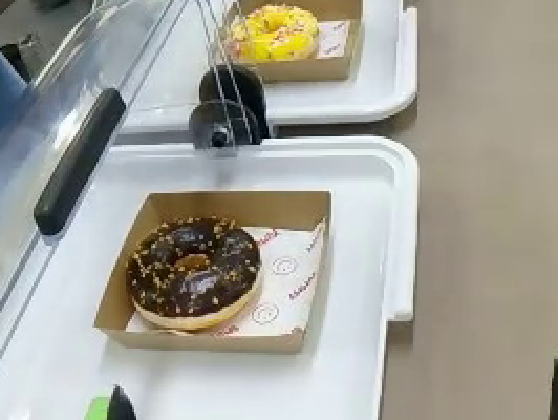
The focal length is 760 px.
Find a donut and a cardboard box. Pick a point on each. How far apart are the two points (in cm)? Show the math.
Donut: pixel (196, 274), depth ≈ 50.7 cm
Cardboard box: pixel (284, 211), depth ≈ 55.3 cm
Difference across the image ≈ 7.2 cm
Depth difference = 55.3 - 50.7 = 4.6 cm
Distance = √(difference across the image² + depth difference²) = √(7.2² + 4.6²) = 8.5 cm
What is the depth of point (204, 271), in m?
0.509
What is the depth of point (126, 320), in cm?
50.2
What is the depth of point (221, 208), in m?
0.561
